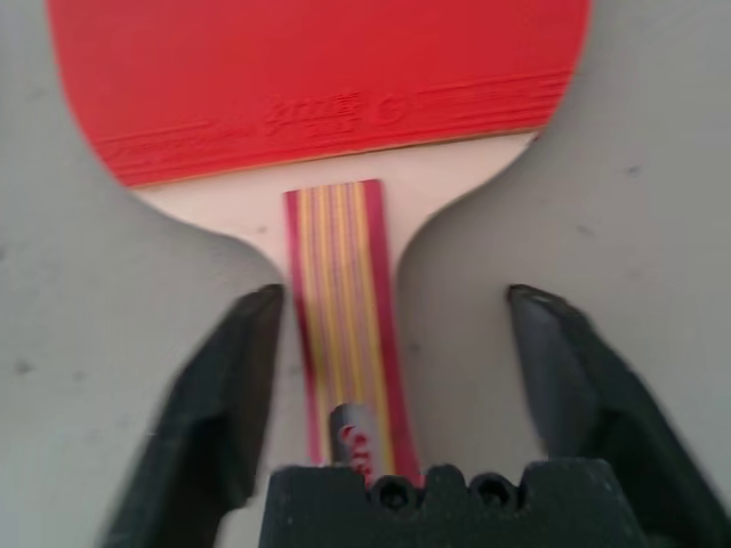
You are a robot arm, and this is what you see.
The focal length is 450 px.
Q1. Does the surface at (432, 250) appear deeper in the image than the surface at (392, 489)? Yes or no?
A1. Yes.

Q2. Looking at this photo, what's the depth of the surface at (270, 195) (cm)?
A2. Roughly 11.4 cm from the viewpoint.

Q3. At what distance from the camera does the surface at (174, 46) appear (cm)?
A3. I'd say 11.4 cm.

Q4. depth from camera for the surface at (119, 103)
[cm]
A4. 11.3 cm, roughly.

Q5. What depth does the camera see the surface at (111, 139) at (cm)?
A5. 11.3 cm.

